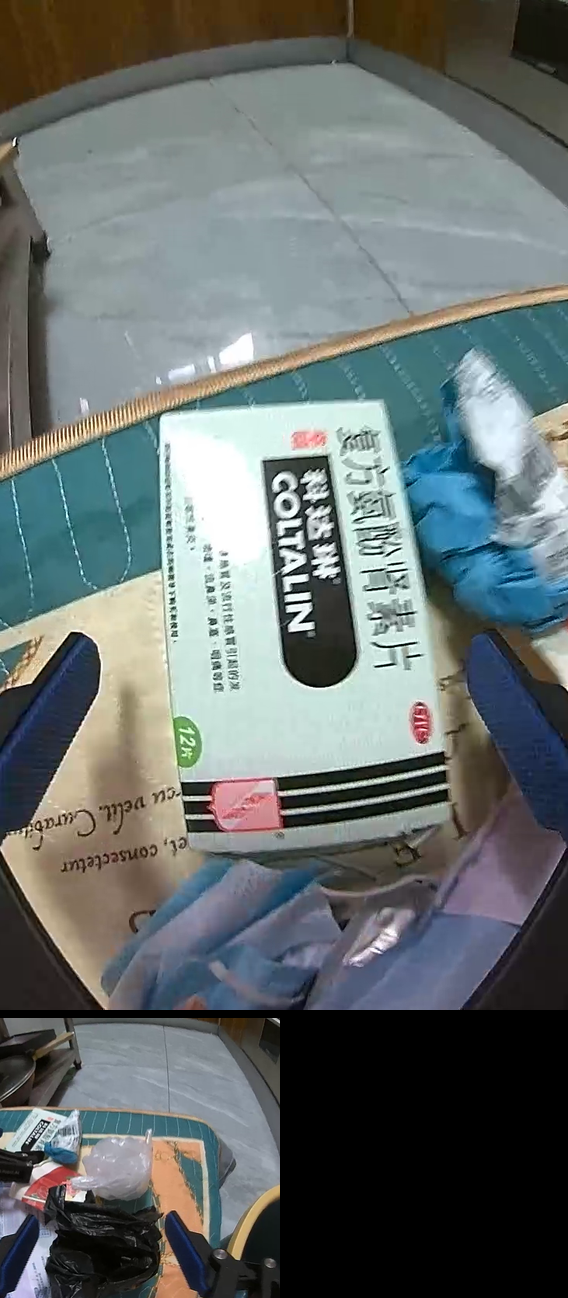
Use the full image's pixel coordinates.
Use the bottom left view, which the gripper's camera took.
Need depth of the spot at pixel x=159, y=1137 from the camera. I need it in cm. 29.4 cm
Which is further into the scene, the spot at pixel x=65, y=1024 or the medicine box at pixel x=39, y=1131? the spot at pixel x=65, y=1024
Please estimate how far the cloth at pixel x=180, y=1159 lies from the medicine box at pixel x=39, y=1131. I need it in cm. 21.6 cm
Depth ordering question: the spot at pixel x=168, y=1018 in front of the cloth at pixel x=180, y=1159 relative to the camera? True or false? false
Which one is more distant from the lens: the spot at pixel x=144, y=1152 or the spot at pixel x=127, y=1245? the spot at pixel x=144, y=1152
